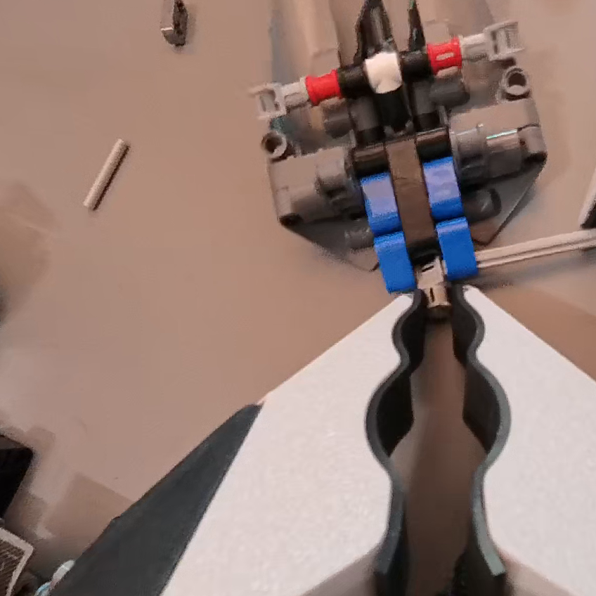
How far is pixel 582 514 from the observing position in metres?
0.065

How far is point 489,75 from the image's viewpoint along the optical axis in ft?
0.496

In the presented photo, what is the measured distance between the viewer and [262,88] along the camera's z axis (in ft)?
0.522

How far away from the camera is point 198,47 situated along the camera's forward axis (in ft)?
0.682

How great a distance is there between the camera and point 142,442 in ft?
0.559

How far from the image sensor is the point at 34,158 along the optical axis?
21.8 cm

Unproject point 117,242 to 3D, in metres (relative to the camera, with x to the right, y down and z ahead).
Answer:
(-0.050, -0.015, 0.195)

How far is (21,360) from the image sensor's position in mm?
194

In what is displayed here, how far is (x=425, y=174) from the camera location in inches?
5.60

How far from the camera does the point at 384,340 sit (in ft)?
0.358
